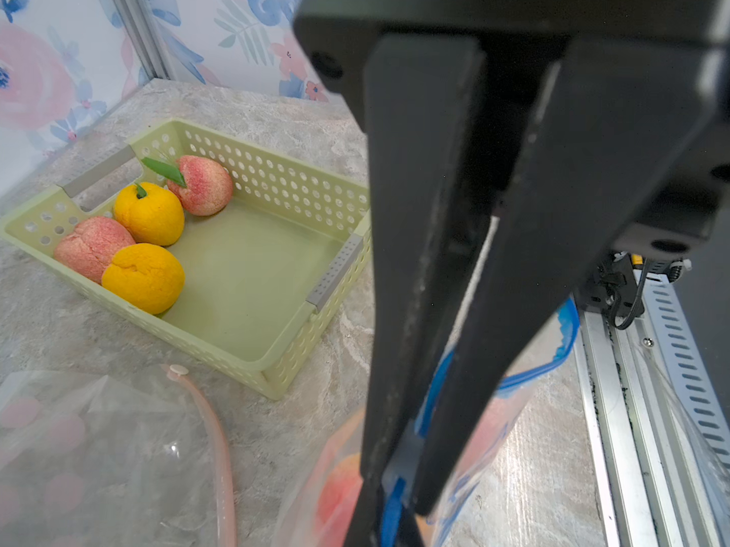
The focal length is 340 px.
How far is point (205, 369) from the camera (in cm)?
31.9
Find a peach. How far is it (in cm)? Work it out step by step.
Pixel: (206, 193)
Endpoints: (189, 211), (213, 160)
Apparent size = √((213 − 189)² + (211 − 160)²) = 56 px
Real size ≈ 6.2 cm
Distance from the camera = focal length × real size ÷ apparent size = 340 × 6.2 ÷ 56 = 37.6 cm
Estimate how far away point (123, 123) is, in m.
0.546
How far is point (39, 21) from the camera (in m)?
0.475
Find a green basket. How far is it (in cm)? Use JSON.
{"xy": [274, 258], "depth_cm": 39.4}
